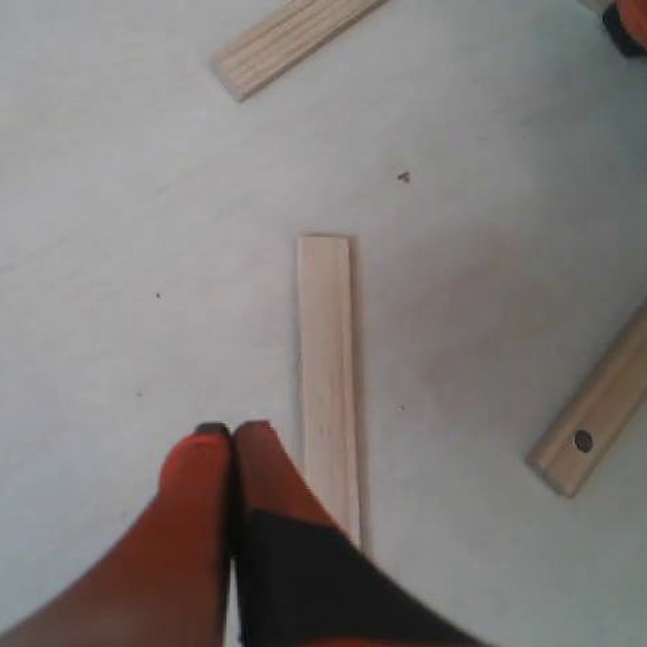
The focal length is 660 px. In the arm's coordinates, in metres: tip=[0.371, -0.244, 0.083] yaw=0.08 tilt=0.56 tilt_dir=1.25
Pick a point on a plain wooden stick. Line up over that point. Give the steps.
Plain wooden stick: pixel (321, 256)
Where the gripper would land: (163, 438)
Gap right in the picture ~ 0.053 m
Gap up in the picture ~ 0.060 m
Picture right, in the arm's axes = (cos(yaw), sin(yaw)) = (cos(0.08), sin(0.08)) = (0.997, 0.080)
Picture up, in the arm's axes = (-sin(yaw), cos(yaw)) = (-0.080, 0.997)
Move = gap right * picture right + gap up * picture up = 0.053 * (0.997, 0.080) + 0.060 * (-0.080, 0.997) = (0.048, 0.064) m
New position = tip + move = (0.371, -0.244) + (0.048, 0.064) = (0.419, -0.180) m
Distance to move = sqrt(0.048**2 + 0.064**2) = 0.080 m
Lined up to begin with (within 0.02 m)? 0.080 >= 0.02, so no
